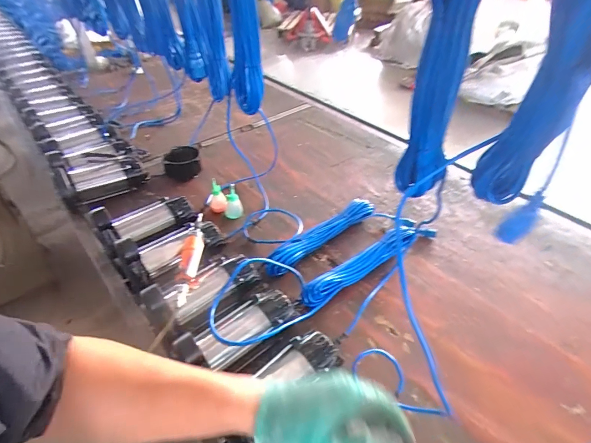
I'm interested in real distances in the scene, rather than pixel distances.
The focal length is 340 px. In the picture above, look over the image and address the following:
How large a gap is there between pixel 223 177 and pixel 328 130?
1.522 ft

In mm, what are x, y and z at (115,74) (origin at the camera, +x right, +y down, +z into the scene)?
(-880, -721, 1646)

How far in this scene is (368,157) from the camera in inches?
47.24

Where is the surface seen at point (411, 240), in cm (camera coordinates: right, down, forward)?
(29.4, 4.9, 85.3)

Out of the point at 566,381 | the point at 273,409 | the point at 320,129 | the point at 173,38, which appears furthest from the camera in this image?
the point at 320,129

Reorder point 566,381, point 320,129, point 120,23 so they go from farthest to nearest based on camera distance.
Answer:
point 320,129
point 120,23
point 566,381

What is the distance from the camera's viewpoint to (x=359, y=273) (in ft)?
2.620

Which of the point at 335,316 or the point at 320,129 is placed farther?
the point at 320,129

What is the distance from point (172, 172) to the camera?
108.2cm

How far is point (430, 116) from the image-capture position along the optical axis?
1.500ft

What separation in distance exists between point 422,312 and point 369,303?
0.391ft

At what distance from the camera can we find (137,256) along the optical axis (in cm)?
68.2

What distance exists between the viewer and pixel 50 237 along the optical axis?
1730 mm

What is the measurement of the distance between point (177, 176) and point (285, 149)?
1.226ft

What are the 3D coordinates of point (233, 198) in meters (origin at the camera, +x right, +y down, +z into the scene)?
(-0.174, -0.065, 0.949)

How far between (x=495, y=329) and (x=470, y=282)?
124mm

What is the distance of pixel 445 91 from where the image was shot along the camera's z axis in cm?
43.1

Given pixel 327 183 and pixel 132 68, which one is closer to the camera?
pixel 327 183

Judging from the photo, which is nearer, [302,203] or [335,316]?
[335,316]

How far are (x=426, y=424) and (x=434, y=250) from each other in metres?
0.427

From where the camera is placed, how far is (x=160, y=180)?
1085 mm

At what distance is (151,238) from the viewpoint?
32.30 inches

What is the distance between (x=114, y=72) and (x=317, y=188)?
128.5cm
